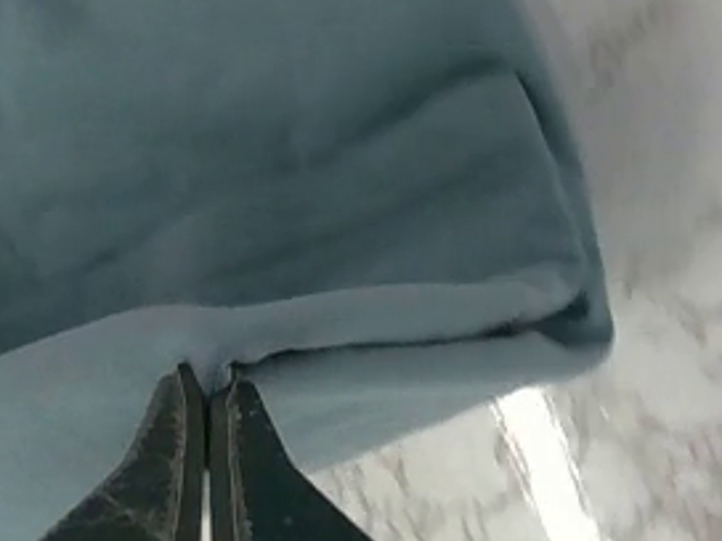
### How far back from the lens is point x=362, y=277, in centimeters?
32.8 centimeters

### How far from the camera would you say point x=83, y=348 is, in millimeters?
167 millimeters

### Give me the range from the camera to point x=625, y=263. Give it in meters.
0.305 meters

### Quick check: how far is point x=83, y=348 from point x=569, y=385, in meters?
0.186 meters

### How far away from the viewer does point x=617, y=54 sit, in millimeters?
295 millimeters

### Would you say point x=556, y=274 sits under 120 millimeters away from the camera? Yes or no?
no

